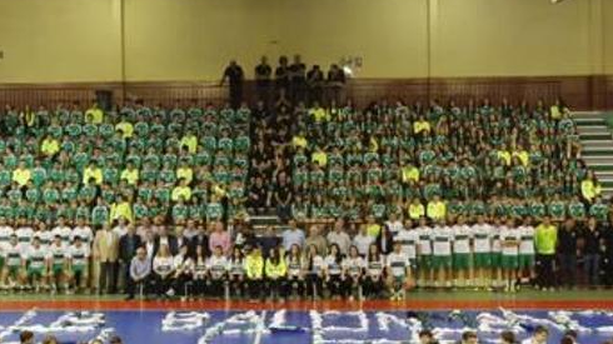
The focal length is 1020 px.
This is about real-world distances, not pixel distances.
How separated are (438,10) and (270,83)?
7.06 metres

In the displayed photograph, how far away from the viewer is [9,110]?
3376cm

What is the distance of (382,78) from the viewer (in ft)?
124

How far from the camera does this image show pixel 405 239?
2621 centimetres

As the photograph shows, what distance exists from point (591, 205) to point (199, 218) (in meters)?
10.7

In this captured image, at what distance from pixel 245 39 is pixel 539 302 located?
1739 cm

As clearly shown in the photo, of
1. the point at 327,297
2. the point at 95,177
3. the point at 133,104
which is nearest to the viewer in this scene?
the point at 327,297

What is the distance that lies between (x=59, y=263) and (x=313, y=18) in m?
15.8

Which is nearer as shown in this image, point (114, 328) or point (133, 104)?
point (114, 328)

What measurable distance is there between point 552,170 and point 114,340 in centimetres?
1756

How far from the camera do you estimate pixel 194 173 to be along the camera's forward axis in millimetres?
29833

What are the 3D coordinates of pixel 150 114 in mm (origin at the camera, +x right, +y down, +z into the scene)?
(-5116, -1894, 33174)

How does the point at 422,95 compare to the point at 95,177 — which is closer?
the point at 95,177

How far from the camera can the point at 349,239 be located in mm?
25471

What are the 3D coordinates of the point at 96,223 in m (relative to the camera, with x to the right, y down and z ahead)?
(-5.67, 1.39, 27.20)

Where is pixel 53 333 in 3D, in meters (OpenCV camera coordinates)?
(-5.07, 3.24, 20.06)

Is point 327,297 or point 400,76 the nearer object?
point 327,297

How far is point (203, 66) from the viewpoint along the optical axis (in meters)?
37.8

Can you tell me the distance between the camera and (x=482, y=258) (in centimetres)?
2638

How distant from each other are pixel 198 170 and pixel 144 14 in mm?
10108

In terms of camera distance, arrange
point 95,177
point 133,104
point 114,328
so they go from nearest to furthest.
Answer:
point 114,328
point 95,177
point 133,104

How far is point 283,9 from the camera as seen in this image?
124 ft

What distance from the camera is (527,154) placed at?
30383 mm
